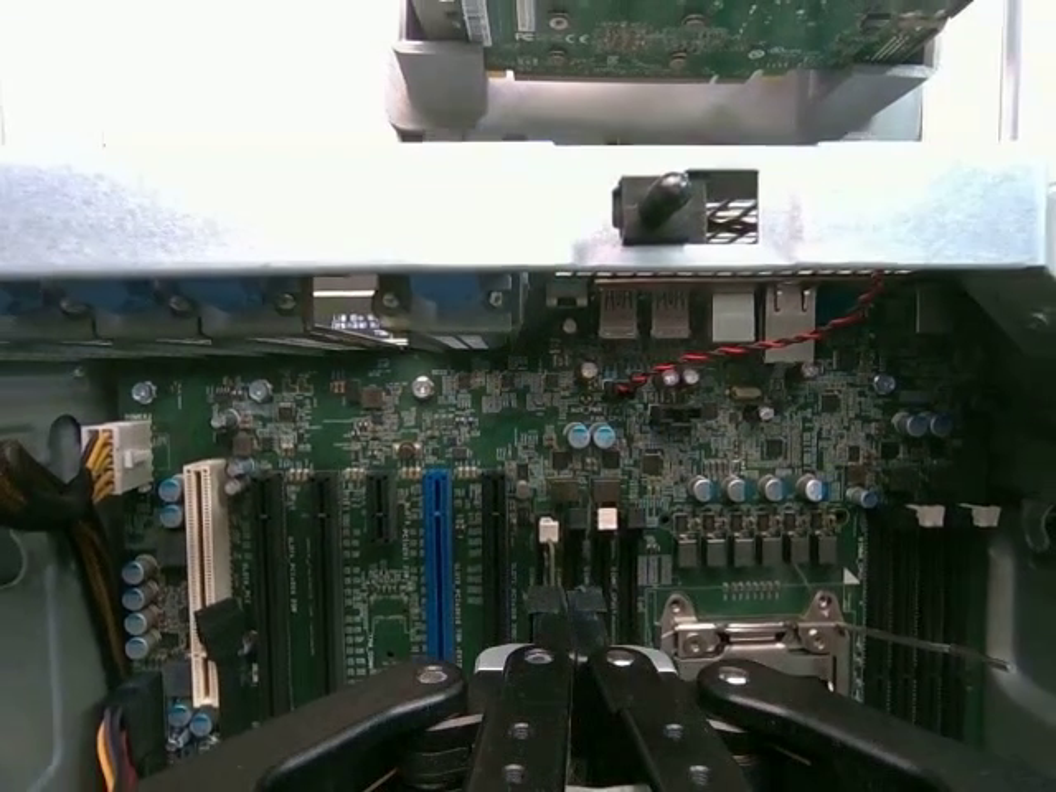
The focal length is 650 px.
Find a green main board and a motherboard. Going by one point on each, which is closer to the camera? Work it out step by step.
Green main board: at (702, 40), depth ≈ 20.5 cm
Motherboard: at (383, 502), depth ≈ 23.0 cm
Depths: 20.5 < 23.0
Closer to the camera: green main board
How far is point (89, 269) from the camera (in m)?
0.086
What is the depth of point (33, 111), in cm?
23.8
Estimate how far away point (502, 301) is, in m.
0.129
